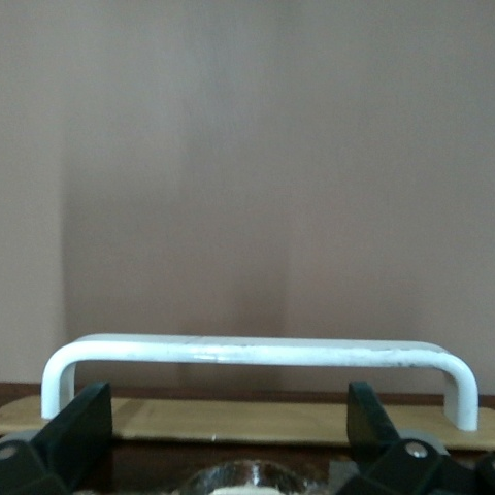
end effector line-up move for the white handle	Left by 0.05 metres, then up by 0.02 metres.
